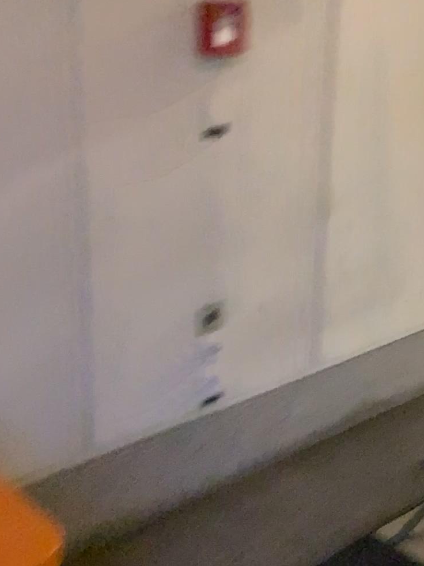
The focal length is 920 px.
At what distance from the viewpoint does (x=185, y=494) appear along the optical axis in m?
2.87

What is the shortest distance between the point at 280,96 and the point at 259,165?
216mm

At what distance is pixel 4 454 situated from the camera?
237cm

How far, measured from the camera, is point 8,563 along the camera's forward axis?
149 centimetres

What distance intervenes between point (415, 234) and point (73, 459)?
1.57m

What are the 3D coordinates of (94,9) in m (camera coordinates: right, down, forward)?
(-0.28, -0.65, 2.23)

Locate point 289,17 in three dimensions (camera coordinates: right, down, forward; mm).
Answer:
(227, -775, 2683)

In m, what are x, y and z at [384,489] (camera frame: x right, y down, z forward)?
(0.56, 0.67, 2.94)

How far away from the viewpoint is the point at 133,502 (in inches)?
108

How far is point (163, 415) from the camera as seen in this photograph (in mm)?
2734

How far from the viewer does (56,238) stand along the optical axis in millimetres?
2321

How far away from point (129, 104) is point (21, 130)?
32cm

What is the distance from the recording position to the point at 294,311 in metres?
3.01

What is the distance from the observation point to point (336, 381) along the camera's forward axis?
3256 mm

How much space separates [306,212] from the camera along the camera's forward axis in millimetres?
2933
